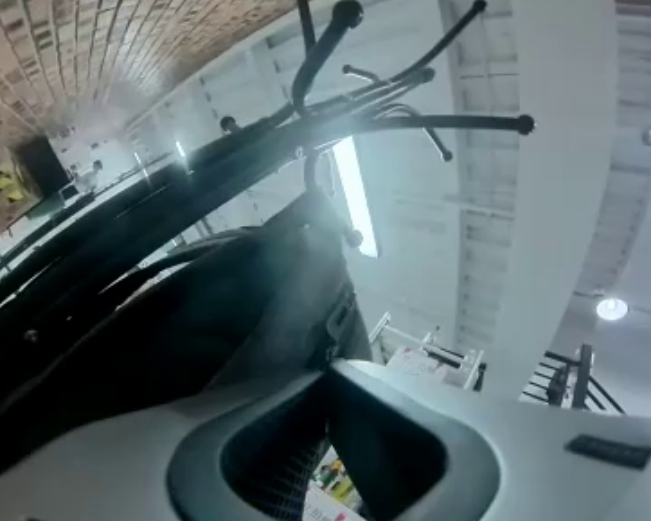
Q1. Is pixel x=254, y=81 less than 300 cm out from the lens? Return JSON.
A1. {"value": true}

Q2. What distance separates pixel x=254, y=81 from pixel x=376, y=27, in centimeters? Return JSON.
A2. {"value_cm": 140.3}

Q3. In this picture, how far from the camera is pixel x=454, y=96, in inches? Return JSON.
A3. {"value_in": 51.6}

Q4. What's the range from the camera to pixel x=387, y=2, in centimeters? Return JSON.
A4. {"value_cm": 122.2}

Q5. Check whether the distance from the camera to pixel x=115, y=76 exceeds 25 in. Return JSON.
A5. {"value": true}

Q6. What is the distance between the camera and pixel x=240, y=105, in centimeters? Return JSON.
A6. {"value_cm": 265.1}

